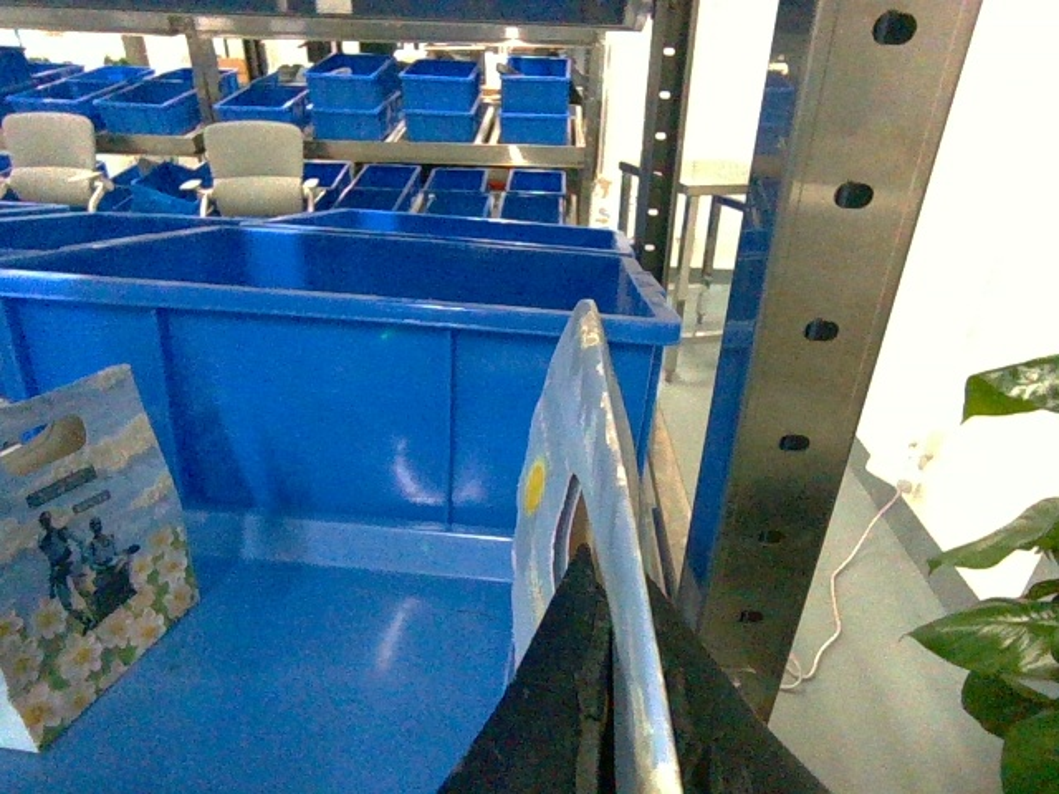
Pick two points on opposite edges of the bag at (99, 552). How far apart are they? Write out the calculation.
Physical span ≈ 16.6 cm
Endpoints: (99, 373), (99, 695)
Span in pixels = 695 − 373 = 322 px
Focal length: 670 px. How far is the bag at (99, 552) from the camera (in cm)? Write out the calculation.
Depth = focal length × physical span / span in pixels = 670 × 16.6 / 322 = 34.5 cm
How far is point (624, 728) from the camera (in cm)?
7.5
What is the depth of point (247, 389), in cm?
42.2
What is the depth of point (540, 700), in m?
0.068
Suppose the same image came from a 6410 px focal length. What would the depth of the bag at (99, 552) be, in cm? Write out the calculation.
Depth = focal length × physical span / span in pixels = 6410 × 16.6 / 322 = 330.5 cm
